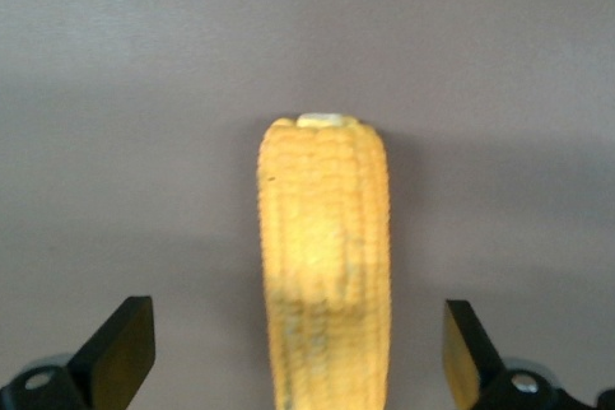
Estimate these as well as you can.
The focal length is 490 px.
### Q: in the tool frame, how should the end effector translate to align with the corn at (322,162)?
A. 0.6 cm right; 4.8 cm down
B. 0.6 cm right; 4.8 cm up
B. 0.6 cm right; 4.8 cm up

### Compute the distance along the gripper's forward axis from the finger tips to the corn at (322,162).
1.5 cm.

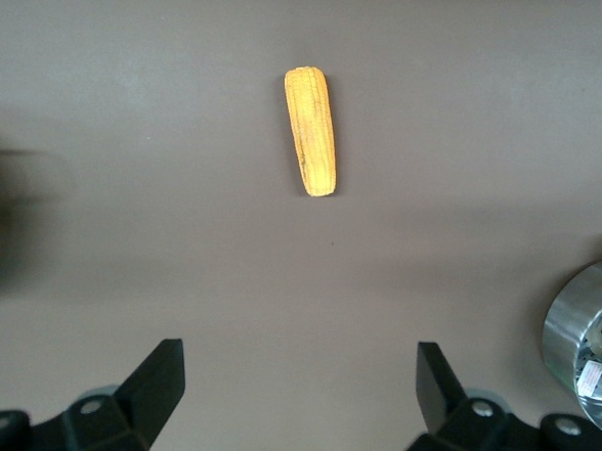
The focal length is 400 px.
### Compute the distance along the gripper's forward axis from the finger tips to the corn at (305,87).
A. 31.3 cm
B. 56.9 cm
A. 31.3 cm

